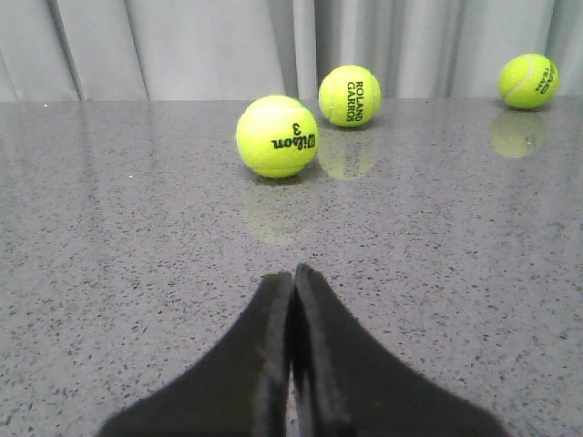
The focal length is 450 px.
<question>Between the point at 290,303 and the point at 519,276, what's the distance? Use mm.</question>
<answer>194 mm</answer>
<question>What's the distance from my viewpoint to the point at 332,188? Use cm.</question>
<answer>36.1 cm</answer>
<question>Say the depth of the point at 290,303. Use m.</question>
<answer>0.104 m</answer>
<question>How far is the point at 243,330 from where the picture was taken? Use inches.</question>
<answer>3.4 in</answer>
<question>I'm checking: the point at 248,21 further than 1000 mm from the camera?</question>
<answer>No</answer>
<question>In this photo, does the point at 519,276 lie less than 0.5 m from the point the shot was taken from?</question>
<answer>Yes</answer>
